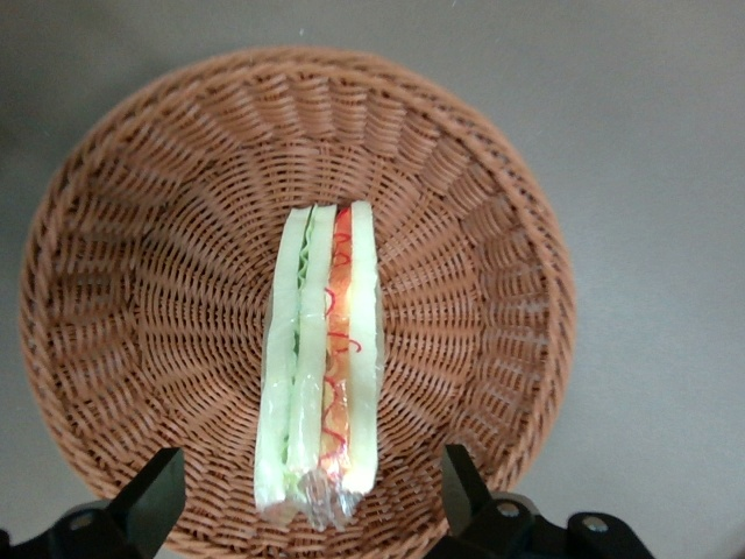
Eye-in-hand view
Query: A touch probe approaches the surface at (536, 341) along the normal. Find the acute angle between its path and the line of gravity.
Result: Around 65 degrees.
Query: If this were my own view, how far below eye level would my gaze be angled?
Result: Around 83 degrees.
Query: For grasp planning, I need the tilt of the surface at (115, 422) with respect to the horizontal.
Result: Around 58 degrees.
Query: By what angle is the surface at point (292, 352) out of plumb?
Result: Around 51 degrees.
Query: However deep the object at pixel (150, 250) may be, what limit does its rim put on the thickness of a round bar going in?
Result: Around 26 cm.
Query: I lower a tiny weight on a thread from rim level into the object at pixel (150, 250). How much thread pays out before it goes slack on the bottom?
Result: Around 5 cm.
